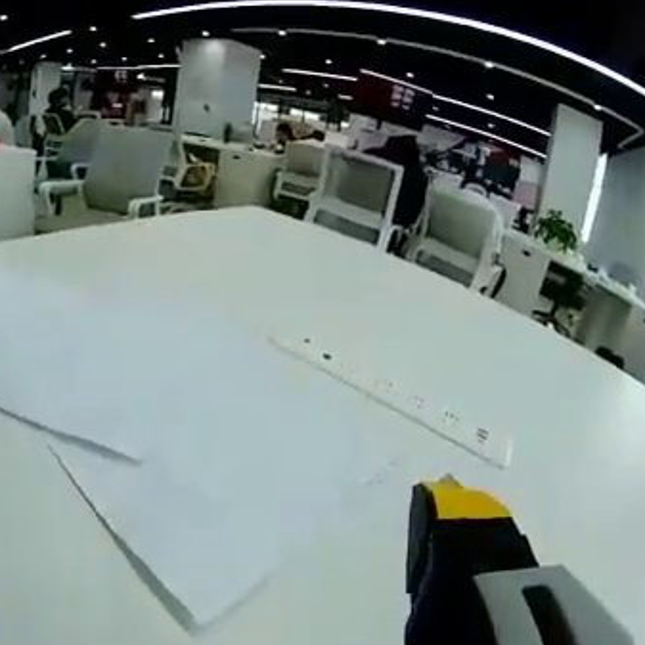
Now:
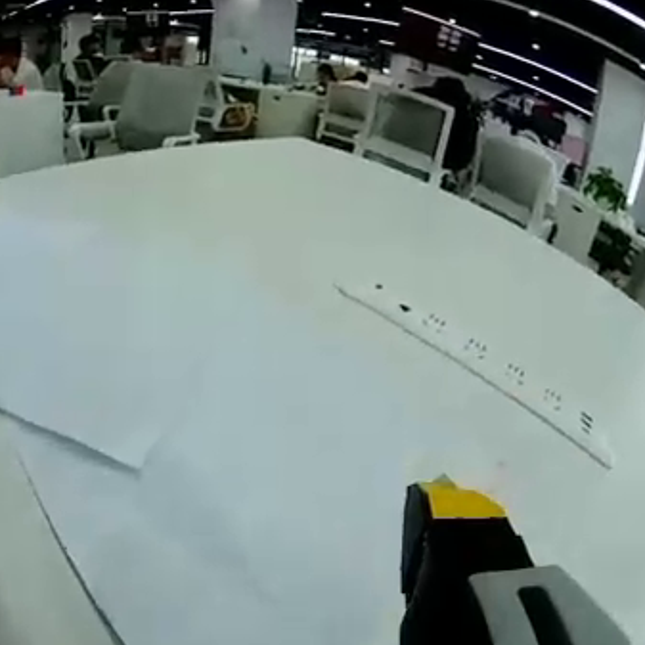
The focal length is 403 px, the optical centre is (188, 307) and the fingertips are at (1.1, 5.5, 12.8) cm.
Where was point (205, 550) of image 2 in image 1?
[200, 524]
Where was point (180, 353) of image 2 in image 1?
[166, 388]
